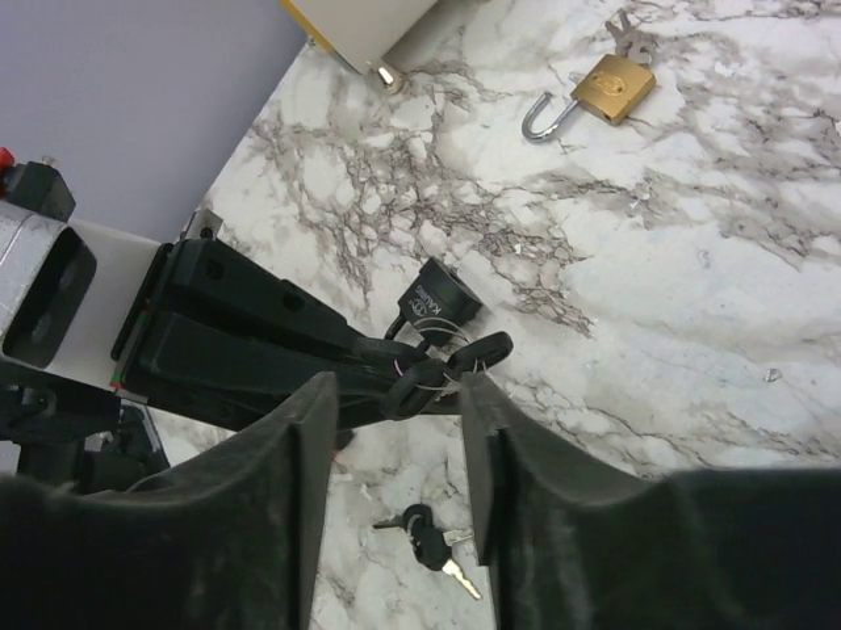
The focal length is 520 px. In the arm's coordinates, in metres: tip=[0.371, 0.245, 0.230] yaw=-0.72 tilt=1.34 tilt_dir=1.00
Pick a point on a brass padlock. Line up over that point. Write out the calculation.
Brass padlock: at (614, 88)
Going straight down, the gripper lands at: (600, 464)
Offset right in the picture: about 0.056 m
Offset up in the picture: about 0.254 m
Picture right, in the arm's axes = (cos(yaw), sin(yaw)) = (cos(-0.72), sin(-0.72)) = (0.752, -0.659)
Picture up, in the arm's axes = (-sin(yaw), cos(yaw)) = (0.659, 0.752)
Move = offset right * picture right + offset up * picture up = 0.056 * (0.752, -0.659) + 0.254 * (0.659, 0.752) = (0.209, 0.154) m
New position = tip + move = (0.371, 0.245) + (0.209, 0.154) = (0.580, 0.399) m
Distance to move = sqrt(0.209^2 + 0.154^2) = 0.260 m
Lined up to begin with (within 0.02 m)? 0.260 >= 0.02, so no
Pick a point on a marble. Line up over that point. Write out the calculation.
Marble: at (381, 578)
Going straight down, the gripper lands at: (600, 464)
Offset right in the picture: about -0.169 m
Offset up in the picture: about -0.064 m
Picture right, in the arm's axes = (cos(yaw), sin(yaw)) = (cos(-0.72), sin(-0.72)) = (0.752, -0.659)
Picture up, in the arm's axes = (-sin(yaw), cos(yaw)) = (0.659, 0.752)
Move = offset right * picture right + offset up * picture up = -0.169 * (0.752, -0.659) + (-0.064) * (0.659, 0.752) = (-0.169, 0.063) m
New position = tip + move = (0.371, 0.245) + (-0.169, 0.063) = (0.202, 0.308) m
Distance to move = sqrt((-0.169)^2 + 0.063^2) = 0.180 m
Lined up to begin with (within 0.02 m)? 0.180 >= 0.02, so no
